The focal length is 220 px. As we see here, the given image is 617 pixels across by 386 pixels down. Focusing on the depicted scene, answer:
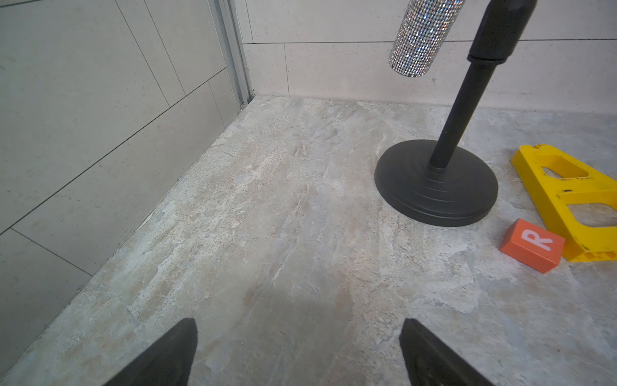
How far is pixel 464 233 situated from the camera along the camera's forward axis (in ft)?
0.63

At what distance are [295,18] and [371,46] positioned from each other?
0.455ft

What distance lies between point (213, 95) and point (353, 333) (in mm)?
379

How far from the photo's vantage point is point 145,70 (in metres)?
0.26

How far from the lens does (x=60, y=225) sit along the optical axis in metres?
0.21

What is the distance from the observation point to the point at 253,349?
0.15 meters

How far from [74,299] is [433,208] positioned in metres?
0.33

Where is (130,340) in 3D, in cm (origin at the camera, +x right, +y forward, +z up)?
(-12.6, 16.1, -9.6)

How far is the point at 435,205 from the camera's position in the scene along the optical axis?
8.05 inches

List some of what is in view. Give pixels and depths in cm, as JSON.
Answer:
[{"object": "microphone stand", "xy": [436, 181], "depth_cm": 22.4}]

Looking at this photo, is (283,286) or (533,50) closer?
(283,286)

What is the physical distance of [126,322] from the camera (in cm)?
17.1

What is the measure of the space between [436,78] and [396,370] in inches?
15.67

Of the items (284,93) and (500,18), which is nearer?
(500,18)

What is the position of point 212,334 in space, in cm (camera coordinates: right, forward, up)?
(-6.4, 15.8, -9.0)

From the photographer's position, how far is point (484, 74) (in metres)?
0.17

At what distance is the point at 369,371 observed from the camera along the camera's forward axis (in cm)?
13.5
